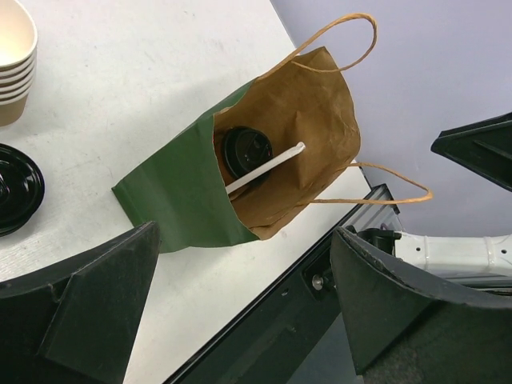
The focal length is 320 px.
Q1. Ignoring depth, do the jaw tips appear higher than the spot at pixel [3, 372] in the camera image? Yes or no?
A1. Yes

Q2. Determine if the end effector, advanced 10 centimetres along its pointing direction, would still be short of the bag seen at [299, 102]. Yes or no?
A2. Yes

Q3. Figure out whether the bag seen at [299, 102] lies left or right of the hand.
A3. Right

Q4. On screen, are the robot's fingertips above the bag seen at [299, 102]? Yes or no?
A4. No

